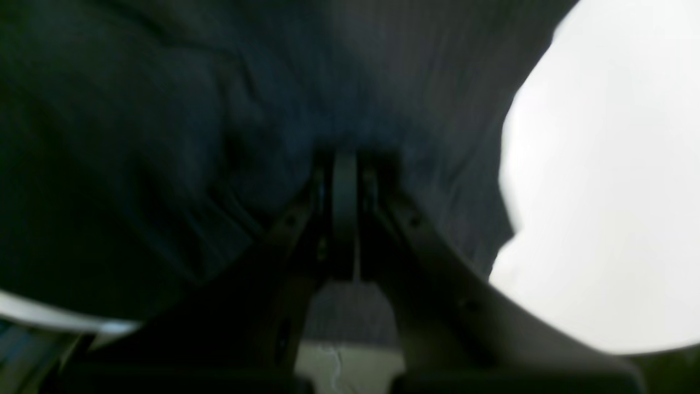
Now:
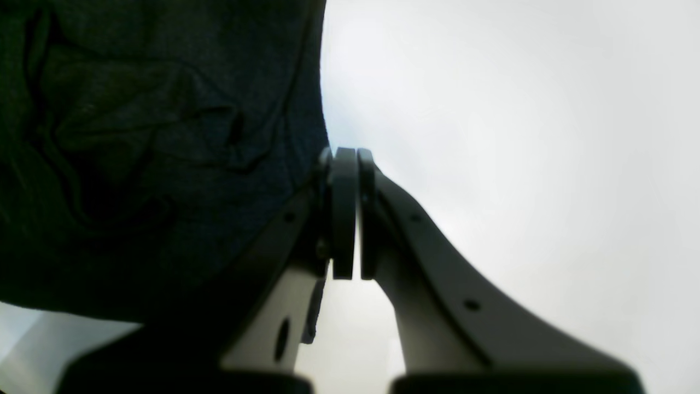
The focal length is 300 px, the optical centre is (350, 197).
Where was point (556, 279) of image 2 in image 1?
[590, 118]
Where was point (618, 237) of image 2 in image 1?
[677, 55]
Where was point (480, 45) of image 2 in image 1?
out of view
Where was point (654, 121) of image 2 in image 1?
out of view
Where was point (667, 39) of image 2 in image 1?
out of view
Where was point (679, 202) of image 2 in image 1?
out of view
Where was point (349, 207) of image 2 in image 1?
on the gripper
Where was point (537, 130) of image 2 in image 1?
out of view
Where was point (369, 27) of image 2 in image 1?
out of view
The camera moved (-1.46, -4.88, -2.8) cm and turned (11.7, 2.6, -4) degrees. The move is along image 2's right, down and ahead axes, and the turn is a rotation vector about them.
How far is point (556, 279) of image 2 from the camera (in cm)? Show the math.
Match in image 1: (590, 118)
Lens distortion: small
Corrected for the turn = (590, 118) rotated by (-11.7, -2.6, 4) degrees = (565, 198)
Parallax in y = 198 - 279 = -81 px
Pixels from centre = 198 - 197 = 1 px
Depth = (focal length * move down - pixels from centre * move ahead) / parallax = (300 * (-4.88) - 1 * (-2.8)) / (-81) = (-1464 - (-2.8)) / (-81) = -1461.2 / (-81) = 18.0 cm
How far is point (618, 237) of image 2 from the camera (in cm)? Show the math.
Match in image 1: (677, 55)
Lens distortion: too large to triangulate
Estimated depth ~ 17.4 cm
